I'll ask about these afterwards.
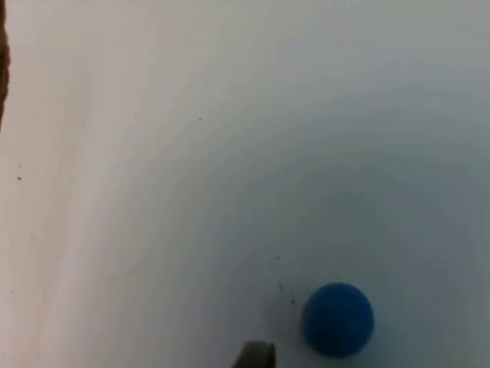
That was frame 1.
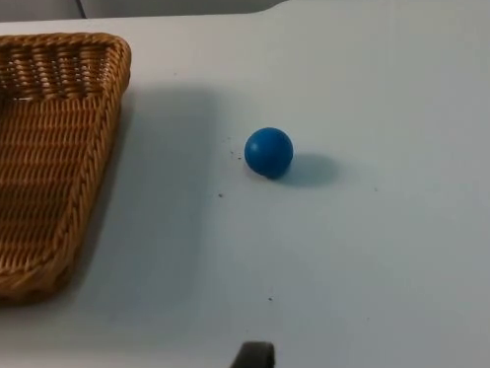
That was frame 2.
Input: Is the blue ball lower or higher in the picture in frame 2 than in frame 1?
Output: higher
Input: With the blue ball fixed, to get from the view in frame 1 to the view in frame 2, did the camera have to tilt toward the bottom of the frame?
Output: yes
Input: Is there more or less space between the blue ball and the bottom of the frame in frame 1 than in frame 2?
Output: less
